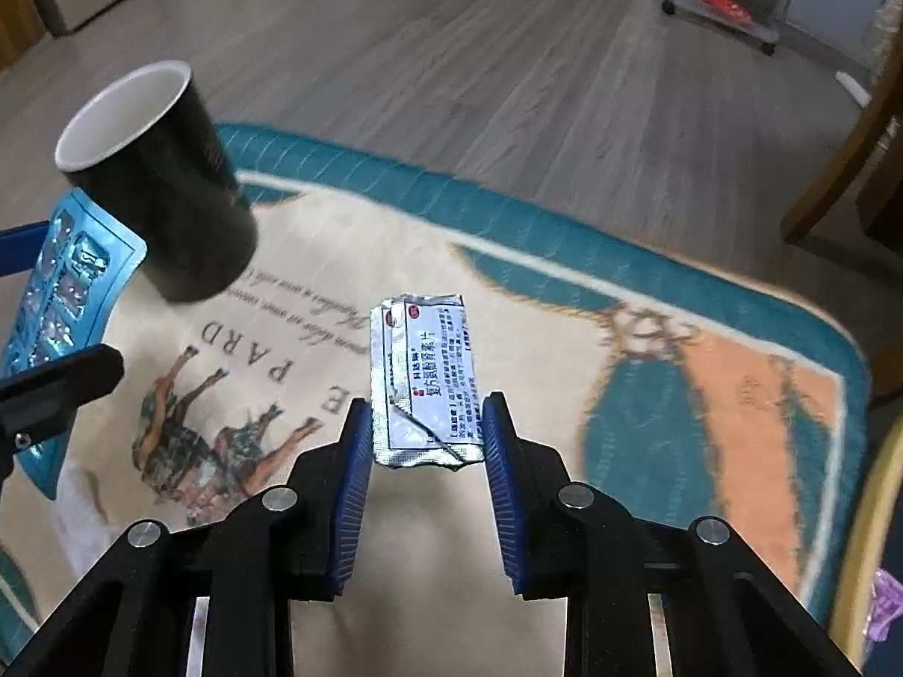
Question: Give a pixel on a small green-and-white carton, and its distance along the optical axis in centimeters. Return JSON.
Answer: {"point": null, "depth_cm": null}

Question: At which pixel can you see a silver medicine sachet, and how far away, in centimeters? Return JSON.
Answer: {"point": [425, 373], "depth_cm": 13.2}

